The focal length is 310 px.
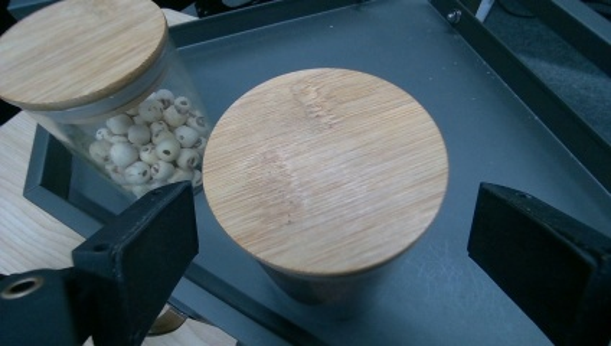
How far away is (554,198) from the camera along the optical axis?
0.541 feet

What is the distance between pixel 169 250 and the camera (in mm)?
78

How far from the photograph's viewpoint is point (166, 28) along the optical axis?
0.411ft

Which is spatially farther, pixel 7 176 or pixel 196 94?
pixel 7 176

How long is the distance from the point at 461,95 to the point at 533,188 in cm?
7.5

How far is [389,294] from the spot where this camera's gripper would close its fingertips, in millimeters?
67

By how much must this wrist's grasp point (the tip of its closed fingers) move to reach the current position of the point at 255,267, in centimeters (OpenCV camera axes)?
(-3.4, 4.1, 4.6)

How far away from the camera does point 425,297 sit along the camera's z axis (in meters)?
0.144

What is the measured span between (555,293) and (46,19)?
7.69 inches

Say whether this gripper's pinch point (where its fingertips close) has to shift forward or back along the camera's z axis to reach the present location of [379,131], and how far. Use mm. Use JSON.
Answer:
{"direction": "back", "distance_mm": 21}

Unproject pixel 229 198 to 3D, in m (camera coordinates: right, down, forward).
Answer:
(-0.020, 0.007, 0.083)

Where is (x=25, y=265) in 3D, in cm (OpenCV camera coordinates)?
(-26.1, 8.6, 29.0)

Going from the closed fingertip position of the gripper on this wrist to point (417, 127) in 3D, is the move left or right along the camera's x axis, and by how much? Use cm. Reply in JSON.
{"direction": "right", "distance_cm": 2.4}

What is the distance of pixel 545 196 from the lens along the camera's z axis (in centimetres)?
16.6

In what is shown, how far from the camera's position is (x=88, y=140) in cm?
12.6

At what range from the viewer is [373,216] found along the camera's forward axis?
0.256 ft

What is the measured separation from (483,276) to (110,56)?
18.5 centimetres

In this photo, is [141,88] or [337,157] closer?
[337,157]

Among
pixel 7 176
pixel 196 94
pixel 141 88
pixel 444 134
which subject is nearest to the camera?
pixel 141 88

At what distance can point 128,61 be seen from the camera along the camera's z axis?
0.375 ft

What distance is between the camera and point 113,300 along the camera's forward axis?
0.198 ft

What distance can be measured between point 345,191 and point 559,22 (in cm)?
17.3

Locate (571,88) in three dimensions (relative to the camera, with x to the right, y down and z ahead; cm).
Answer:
(99.2, -31.7, 116.1)

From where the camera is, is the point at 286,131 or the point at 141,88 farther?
the point at 141,88

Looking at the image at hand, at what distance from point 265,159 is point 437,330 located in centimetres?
11.2

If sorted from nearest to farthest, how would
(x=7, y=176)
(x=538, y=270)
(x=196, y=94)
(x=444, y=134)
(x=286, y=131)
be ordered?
(x=538, y=270) → (x=286, y=131) → (x=196, y=94) → (x=444, y=134) → (x=7, y=176)
